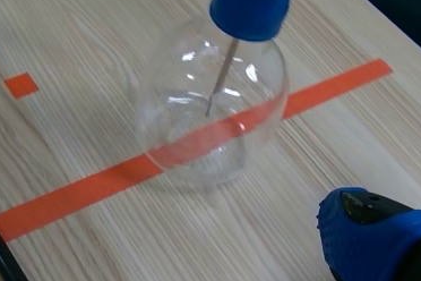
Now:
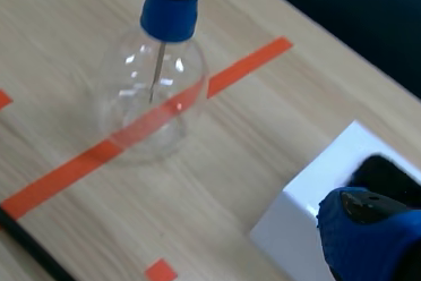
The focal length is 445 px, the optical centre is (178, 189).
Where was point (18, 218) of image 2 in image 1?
[11, 239]
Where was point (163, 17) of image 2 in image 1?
[242, 2]
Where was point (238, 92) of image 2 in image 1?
[317, 119]
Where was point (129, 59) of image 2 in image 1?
[187, 57]
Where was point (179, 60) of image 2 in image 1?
[252, 67]
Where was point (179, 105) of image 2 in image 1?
[242, 125]
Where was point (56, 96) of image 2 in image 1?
[92, 92]
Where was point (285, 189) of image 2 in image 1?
hidden
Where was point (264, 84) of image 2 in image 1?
[351, 114]
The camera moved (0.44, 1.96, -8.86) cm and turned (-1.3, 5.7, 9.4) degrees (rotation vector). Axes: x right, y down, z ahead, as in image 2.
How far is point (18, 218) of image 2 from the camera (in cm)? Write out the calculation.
Match in image 1: (11, 239)
Lens distortion: small
Without the rotation = (11, 239) rotated by (1.3, -5.7, -9.4) degrees = (-31, 262)
Shift in x = -31 − 18 = -49 px
Pixels from centre = -31 − 178 = -209 px
Depth = (focal length × move right − pixels from centre × move ahead) / shift = (445 × 0.44 − (-209) × (-8.86)) / (-49) = (195.8 − 1851.74) / (-49) = -1655.94 / (-49) = 33.8 cm
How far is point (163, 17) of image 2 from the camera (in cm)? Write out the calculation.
Match in image 1: (242, 2)
Lens distortion: small
Without the rotation = (242, 2) rotated by (1.3, -5.7, -9.4) degrees = (166, -13)
Shift in y = -13 − 17 = -30 px
Pixels from centre = -13 − 189 = -202 px
Depth = (focal length × move down − pixels from centre × move ahead) / shift = (445 × 1.96 − (-202) × (-8.86)) / (-30) = (872.2 − 1789.72) / (-30) = -917.52 / (-30) = 30.6 cm
